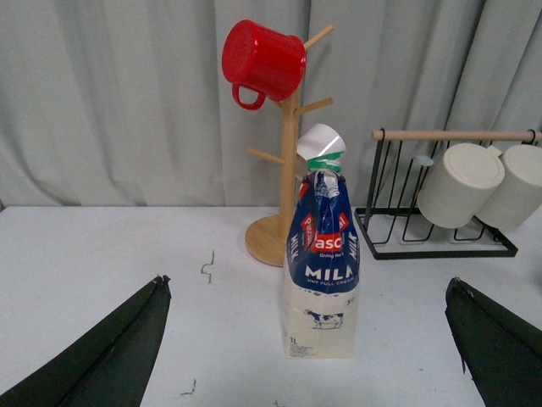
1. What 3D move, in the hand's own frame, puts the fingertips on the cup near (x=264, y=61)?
left 15 millimeters; up 27 millimeters; forward 297 millimeters
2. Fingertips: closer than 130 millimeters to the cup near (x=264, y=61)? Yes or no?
no
